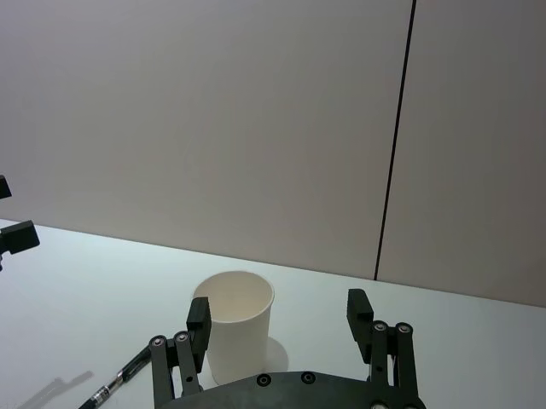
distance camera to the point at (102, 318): 50.0cm
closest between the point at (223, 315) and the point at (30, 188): the point at (223, 315)
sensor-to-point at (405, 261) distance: 53.9cm
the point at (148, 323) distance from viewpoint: 49.1cm
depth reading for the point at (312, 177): 53.0cm
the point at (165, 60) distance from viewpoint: 52.4cm
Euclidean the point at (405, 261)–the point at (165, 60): 49.8cm
